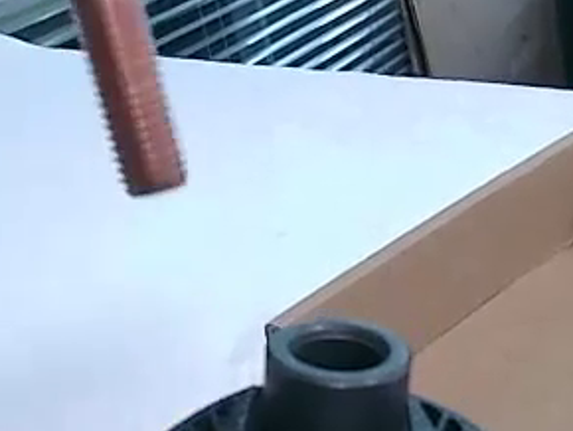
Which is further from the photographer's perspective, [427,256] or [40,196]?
[40,196]

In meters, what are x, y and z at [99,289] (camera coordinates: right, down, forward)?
(-0.074, 0.030, 0.360)

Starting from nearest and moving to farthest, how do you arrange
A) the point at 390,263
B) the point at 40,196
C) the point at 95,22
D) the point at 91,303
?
the point at 95,22, the point at 390,263, the point at 91,303, the point at 40,196

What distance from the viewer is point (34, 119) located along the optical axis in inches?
21.30

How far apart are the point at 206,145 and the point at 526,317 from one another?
0.740 feet

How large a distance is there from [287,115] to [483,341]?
0.759 ft

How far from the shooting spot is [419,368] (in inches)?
10.95

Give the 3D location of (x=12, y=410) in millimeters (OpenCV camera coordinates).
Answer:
(-90, 65, 302)

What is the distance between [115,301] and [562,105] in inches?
9.41

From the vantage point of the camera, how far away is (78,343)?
0.329 metres

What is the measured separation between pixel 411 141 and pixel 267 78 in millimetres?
138

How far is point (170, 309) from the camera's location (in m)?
0.339

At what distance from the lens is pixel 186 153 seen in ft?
1.524

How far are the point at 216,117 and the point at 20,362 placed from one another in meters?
0.212

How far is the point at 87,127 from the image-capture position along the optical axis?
518mm

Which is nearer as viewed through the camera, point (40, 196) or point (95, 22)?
point (95, 22)

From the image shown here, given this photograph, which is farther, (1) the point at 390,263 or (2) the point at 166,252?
(2) the point at 166,252

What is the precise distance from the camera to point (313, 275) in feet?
1.122

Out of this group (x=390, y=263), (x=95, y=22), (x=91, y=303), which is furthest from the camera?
(x=91, y=303)

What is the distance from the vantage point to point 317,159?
0.432 m

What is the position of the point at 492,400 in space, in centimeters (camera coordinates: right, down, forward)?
(6.2, 5.5, 26.1)

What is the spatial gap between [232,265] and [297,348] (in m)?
0.242

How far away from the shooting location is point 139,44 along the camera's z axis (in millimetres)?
120
